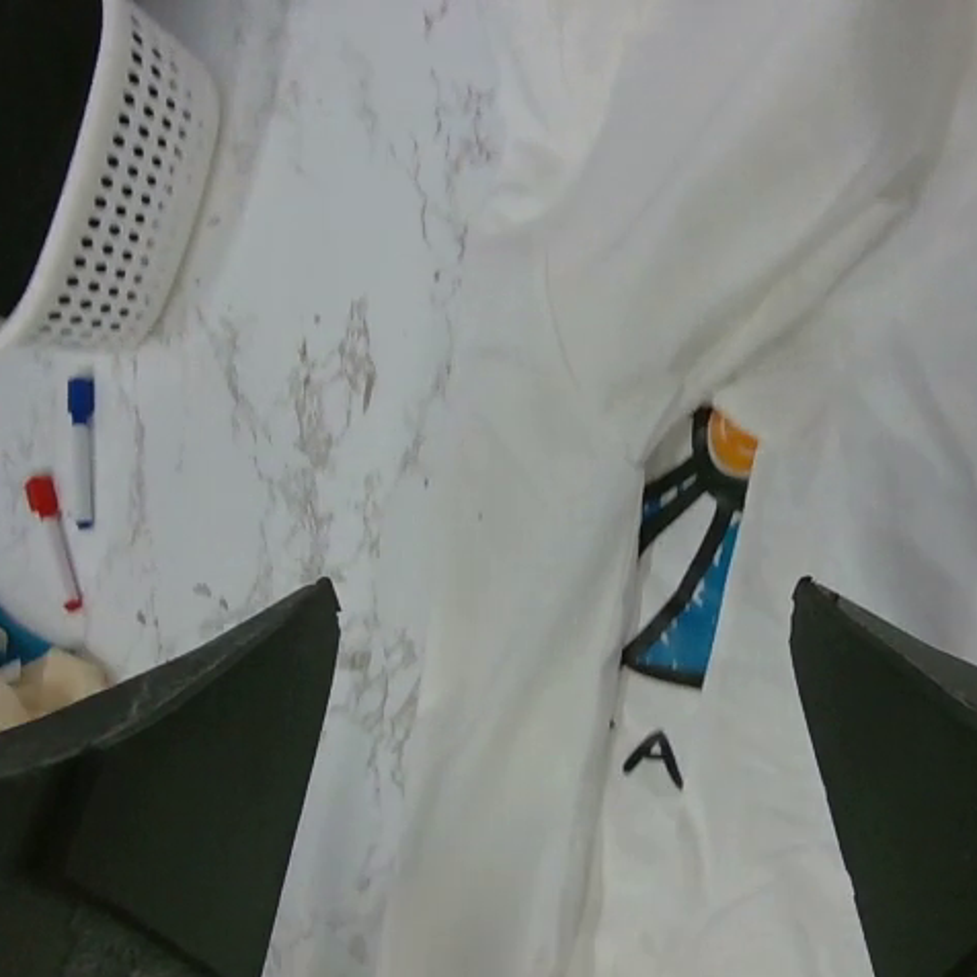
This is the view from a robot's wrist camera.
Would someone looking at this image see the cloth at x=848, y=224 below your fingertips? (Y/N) N
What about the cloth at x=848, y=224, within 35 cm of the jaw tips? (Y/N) Y
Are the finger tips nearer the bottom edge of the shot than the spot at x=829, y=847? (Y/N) N
